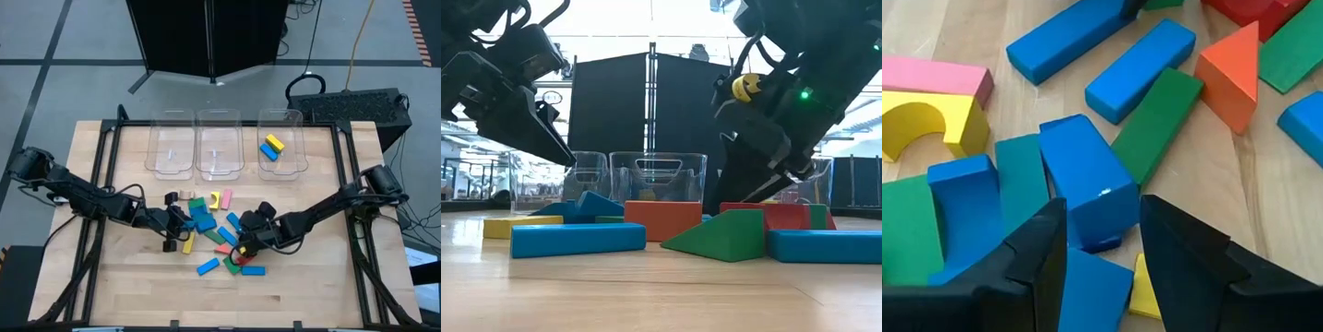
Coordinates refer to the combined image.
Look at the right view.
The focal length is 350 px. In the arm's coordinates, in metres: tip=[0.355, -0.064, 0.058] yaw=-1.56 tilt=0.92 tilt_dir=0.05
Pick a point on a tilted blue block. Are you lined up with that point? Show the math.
Tilted blue block: pixel (1089, 180)
Spot straight below the gripper: (1100, 254)
Offset right in the picture ≈ -0.004 m
Offset up in the picture ≈ 0.028 m
Picture right, in the arm's axes = (cos(yaw), sin(yaw)) = (cos(-1.56), sin(-1.56)) = (0.011, -1.000)
Picture up, in the arm's axes = (-sin(yaw), cos(yaw)) = (1.000, 0.011)
Move = offset right · picture right + offset up · picture up = -0.004 · (0.011, -1.000) + 0.028 · (1.000, 0.011) = (0.028, 0.004) m
Target = tip + move = (0.355, -0.064) + (0.028, 0.004) = (0.383, -0.060) m
Distance to move = √(0.028² + 0.004²) = 0.028 m
Lined up (within 0.02 m)? 0.028 ≥ 0.02, so no
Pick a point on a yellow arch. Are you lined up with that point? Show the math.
Yellow arch: pixel (920, 126)
Spot straight below the gripper: (1100, 254)
Offset right in the picture ≈ -0.098 m
Offset up in the picture ≈ 0.079 m
Picture right, in the arm's axes = (cos(yaw), sin(yaw)) = (cos(-1.56), sin(-1.56)) = (0.011, -1.000)
Picture up, in the arm's axes = (-sin(yaw), cos(yaw)) = (1.000, 0.011)
Move = offset right · picture right + offset up · picture up = -0.098 · (0.011, -1.000) + 0.079 · (1.000, 0.011) = (0.078, 0.099) m
Target = tip + move = (0.355, -0.064) + (0.078, 0.099) = (0.433, 0.035) m
Distance to move = √(0.078² + 0.099²) = 0.126 m
Lined up (within 0.02 m)? 0.126 ≥ 0.02, so no
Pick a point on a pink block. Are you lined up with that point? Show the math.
Pink block: pixel (931, 75)
Spot straight below the gripper: (1100, 254)
Offset right in the picture ≈ -0.096 m
Offset up in the picture ≈ 0.111 m
Picture right, in the arm's axes = (cos(yaw), sin(yaw)) = (cos(-1.56), sin(-1.56)) = (0.011, -1.000)
Picture up, in the arm's axes = (-sin(yaw), cos(yaw)) = (1.000, 0.011)
Move = offset right · picture right + offset up · picture up = -0.096 · (0.011, -1.000) + 0.111 · (1.000, 0.011) = (0.110, 0.097) m
Target = tip + move = (0.355, -0.064) + (0.110, 0.097) = (0.465, 0.033) m
Distance to move = √(0.110² + 0.097²) = 0.147 m
Lined up (within 0.02 m)? 0.147 ≥ 0.02, so no
